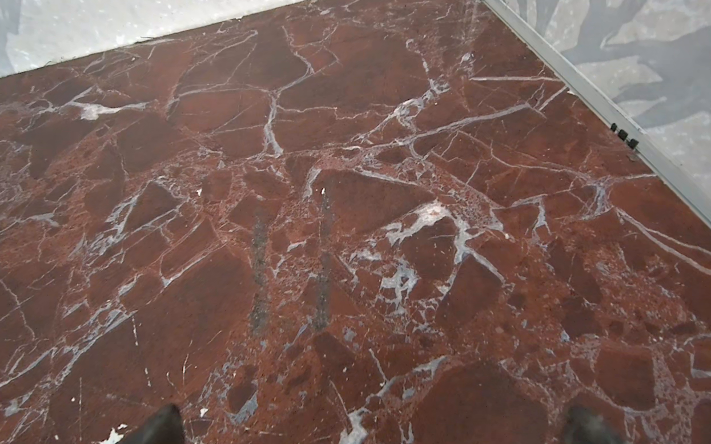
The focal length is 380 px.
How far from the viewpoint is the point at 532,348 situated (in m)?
0.233

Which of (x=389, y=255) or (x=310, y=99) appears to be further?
(x=310, y=99)

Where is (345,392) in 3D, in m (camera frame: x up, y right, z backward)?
(-0.093, -0.006, -0.230)

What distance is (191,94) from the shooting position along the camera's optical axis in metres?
0.386

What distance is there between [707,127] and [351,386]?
0.353 metres

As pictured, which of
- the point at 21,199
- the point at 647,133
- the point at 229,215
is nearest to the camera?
the point at 229,215

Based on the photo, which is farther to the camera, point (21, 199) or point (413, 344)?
point (21, 199)

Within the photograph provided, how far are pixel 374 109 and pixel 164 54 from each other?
250 millimetres

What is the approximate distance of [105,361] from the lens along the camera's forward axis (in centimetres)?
25.2

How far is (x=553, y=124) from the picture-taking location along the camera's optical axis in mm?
324

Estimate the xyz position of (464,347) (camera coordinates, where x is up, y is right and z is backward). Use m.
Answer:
(-0.071, 0.067, -0.236)

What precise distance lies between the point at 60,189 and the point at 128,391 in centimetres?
19.0

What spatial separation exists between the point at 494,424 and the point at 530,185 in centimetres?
16.3

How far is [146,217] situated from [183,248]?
47 millimetres

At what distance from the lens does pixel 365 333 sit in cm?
24.6

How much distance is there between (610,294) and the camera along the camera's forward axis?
0.245 m

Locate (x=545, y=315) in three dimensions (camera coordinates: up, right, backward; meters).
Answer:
(-0.055, 0.119, -0.241)

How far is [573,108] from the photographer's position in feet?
1.088

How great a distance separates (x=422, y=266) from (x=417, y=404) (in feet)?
0.268

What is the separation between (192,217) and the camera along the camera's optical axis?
30.7 centimetres

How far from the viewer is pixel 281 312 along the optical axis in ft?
0.849

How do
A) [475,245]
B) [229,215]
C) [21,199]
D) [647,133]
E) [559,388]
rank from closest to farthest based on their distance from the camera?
1. [559,388]
2. [475,245]
3. [229,215]
4. [21,199]
5. [647,133]

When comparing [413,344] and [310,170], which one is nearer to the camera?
[413,344]
